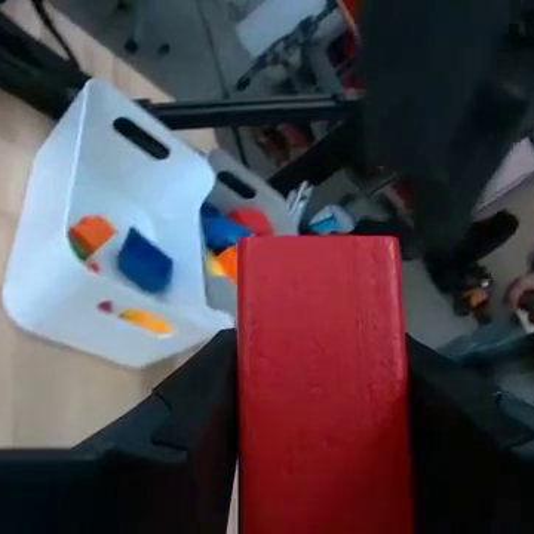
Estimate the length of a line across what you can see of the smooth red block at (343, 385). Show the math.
Real span ≈ 2.9 cm
Endpoints: (239, 387), (407, 384)
Span in pixels = √((407 − 239)² + (387 − 384)²) = 168 px
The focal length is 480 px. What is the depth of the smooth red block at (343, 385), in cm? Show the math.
Depth = focal length × real span / span in pixels = 480 × 2.9 / 168 = 8.3 cm
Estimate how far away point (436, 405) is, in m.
0.074
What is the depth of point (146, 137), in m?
0.424
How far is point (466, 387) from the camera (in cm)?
7.5
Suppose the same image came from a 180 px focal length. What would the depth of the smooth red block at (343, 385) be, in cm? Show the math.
Depth = focal length × real span / span in pixels = 180 × 2.9 / 168 = 3.1 cm
